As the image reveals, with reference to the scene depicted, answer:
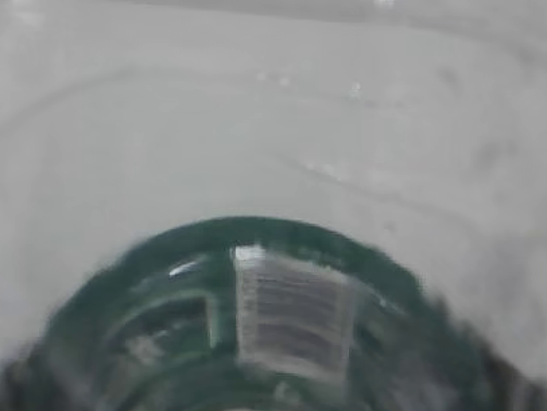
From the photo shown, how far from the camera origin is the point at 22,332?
22.7cm

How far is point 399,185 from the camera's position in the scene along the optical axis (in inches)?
11.62

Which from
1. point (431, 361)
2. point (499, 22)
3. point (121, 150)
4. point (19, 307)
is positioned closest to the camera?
point (431, 361)

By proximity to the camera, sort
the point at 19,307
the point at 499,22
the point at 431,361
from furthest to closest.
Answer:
1. the point at 499,22
2. the point at 19,307
3. the point at 431,361

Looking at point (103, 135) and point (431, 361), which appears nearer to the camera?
point (431, 361)

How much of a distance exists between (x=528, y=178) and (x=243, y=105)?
137 millimetres

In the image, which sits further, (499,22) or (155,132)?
(499,22)

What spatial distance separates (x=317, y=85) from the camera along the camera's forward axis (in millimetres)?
342

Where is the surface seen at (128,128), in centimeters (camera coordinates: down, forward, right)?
(-3.6, 31.1, -6.9)

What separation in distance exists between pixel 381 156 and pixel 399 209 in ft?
0.11

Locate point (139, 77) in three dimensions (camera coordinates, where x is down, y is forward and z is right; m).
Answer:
(-0.066, 0.337, -0.069)

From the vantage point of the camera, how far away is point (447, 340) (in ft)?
0.33

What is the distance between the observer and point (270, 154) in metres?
0.30

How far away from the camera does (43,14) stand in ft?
1.22

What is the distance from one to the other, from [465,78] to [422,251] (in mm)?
128

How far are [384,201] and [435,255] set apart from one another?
3.4 centimetres

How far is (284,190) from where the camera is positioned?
0.944 ft

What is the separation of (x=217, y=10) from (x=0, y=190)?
0.572ft

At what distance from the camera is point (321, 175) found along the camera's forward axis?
295 millimetres

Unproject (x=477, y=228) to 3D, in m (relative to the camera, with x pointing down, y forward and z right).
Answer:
(0.009, 0.278, 0.085)

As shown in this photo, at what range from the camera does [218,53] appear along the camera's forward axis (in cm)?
35.6

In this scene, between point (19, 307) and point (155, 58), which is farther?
point (155, 58)

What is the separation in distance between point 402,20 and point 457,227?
0.537ft
